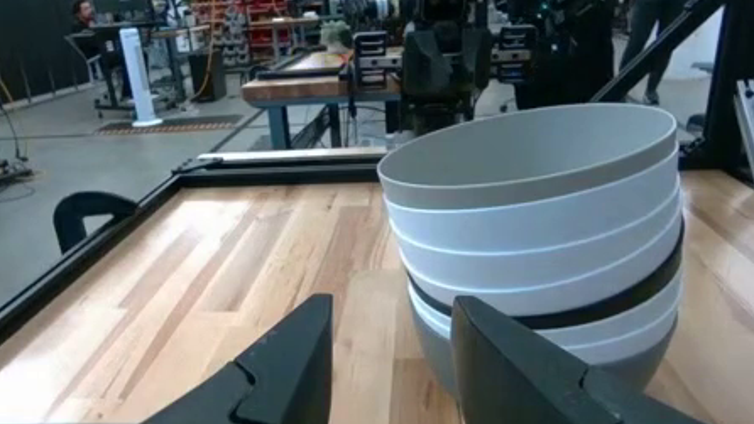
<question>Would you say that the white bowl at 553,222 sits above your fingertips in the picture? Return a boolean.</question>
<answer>true</answer>
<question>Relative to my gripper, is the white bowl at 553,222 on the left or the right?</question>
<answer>right</answer>
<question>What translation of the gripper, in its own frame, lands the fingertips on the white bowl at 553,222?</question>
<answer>right 2.9 inches / down 0.9 inches / forward 4.8 inches</answer>
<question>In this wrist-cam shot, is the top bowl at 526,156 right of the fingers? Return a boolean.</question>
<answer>true</answer>
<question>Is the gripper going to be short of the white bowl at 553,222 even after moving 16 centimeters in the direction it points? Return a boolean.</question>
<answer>false</answer>
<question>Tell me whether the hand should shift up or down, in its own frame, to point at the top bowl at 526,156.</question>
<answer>down</answer>
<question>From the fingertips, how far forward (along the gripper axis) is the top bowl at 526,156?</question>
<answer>10.3 inches</answer>
